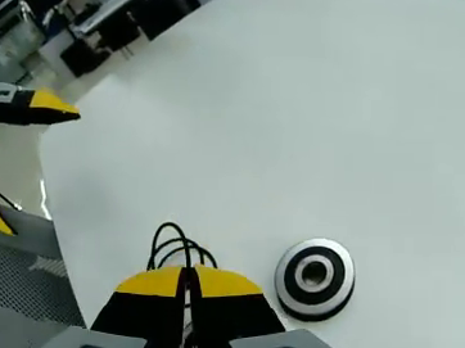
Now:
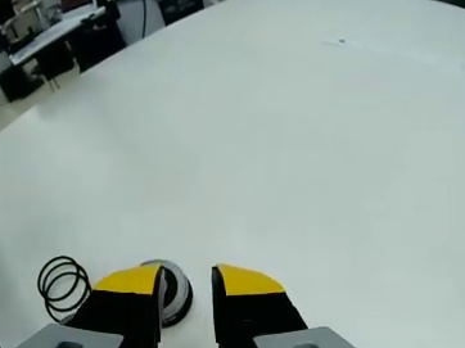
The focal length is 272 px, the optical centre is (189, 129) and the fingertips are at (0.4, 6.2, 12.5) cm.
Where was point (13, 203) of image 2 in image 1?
[98, 180]
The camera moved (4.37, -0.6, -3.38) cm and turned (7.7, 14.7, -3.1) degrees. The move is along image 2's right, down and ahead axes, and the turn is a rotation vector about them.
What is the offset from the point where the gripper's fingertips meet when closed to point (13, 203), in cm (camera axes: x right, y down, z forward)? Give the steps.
Match in image 1: (98, 180)
Lens distortion: too large to triangulate
Estimated depth: about 27.3 cm
Right of the camera: about -21.4 cm
Down from the camera: about 9.0 cm
Offset = (right, down, depth) - fingertips = (-21.4, 9.0, 27.3) - (0.4, 6.2, 12.5) = (-21.8, 2.8, 14.8) cm
Is that point where the fingertips would close? no
